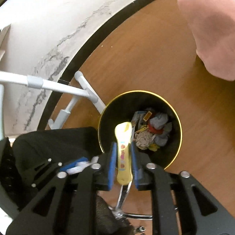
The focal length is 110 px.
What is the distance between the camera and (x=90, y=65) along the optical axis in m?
0.82

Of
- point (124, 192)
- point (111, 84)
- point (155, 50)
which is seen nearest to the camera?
point (124, 192)

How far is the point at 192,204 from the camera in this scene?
3.7cm

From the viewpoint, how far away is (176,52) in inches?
20.09

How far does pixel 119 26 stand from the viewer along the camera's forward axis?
0.70 m

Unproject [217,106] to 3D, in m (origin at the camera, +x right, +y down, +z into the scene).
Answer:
(0.512, -0.065, 0.396)

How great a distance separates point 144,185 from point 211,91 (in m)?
0.62

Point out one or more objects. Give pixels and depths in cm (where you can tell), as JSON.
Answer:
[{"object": "flat yellow tube", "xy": [123, 150], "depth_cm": 11.8}, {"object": "pink cloth", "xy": [232, 36]}]

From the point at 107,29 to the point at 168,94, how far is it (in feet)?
2.41

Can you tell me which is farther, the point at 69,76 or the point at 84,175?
the point at 69,76

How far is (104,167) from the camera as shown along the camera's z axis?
0.268ft

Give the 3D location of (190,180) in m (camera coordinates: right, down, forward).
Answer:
(0.051, 0.044, 0.056)

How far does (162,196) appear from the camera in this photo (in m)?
0.05

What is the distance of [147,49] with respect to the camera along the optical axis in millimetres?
601

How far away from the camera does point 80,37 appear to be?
65.5cm

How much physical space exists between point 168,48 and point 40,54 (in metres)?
0.85

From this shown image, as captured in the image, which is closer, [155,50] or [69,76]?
[155,50]

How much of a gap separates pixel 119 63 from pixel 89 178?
75.2cm
